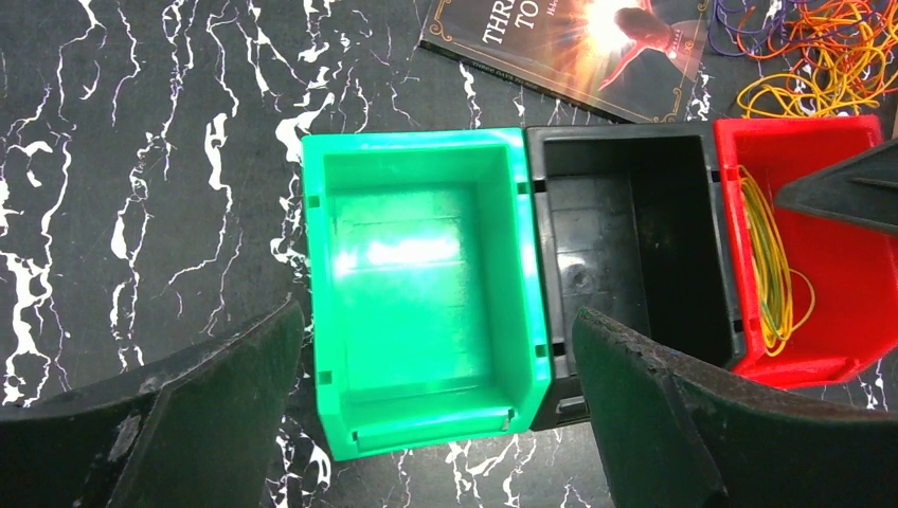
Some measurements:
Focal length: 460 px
Suppose the black bin seen at column 628, row 193 gets flicked horizontally so it crosses the whole picture before leaving. Does it go right or left?
left
Relative to the book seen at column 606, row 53, is steering to the left a move away from or toward it?
away from
Would you be wrong to say the book is in neither the centre nor the right of the picture?
yes
